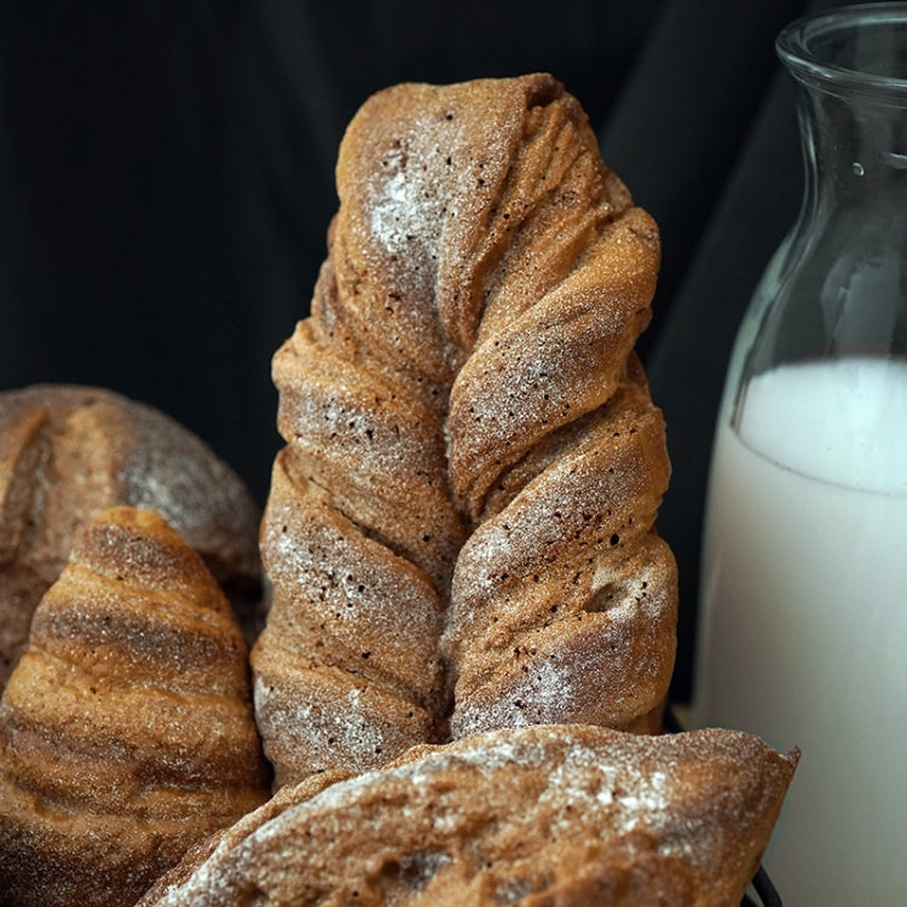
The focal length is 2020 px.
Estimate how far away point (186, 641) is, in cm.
50.4
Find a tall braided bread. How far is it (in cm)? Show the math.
Location: (466, 443)
Edges: (437, 738), (504, 80)
Apparent size = sqrt((504 - 437)**2 + (738 - 80)**2) = 661 px
Actual size ~ 16.0 cm
Distance from the camera = focal length * actual size / apparent size = 2020 * 16.0 / 661 = 48.9 cm
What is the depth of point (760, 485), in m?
0.552
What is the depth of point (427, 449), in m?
0.492
